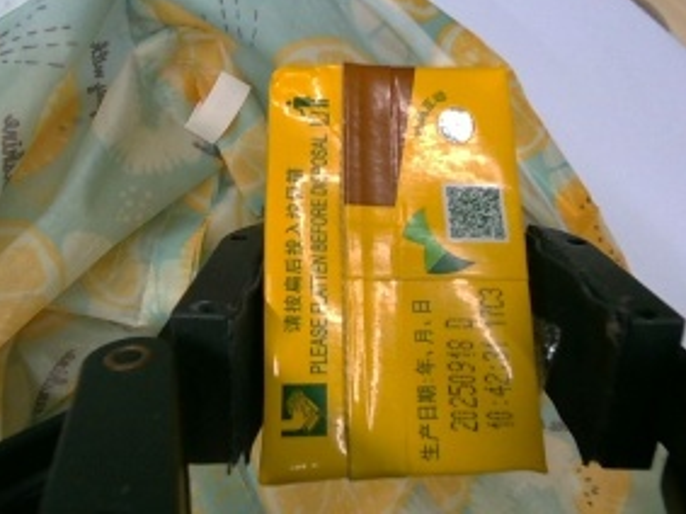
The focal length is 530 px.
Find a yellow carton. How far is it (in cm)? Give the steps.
Location: (401, 386)
Endpoints: (383, 68), (403, 472)
Apparent size = sqrt((403 - 383)**2 + (472 - 68)**2) = 404 px
Actual size ~ 6.5 cm
Depth = focal length * actual size / apparent size = 530 * 6.5 / 404 = 8.5 cm
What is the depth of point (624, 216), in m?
0.21
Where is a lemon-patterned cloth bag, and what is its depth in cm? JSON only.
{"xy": [39, 204], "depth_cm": 13.0}
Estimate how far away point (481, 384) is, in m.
0.08
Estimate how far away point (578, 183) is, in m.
0.18
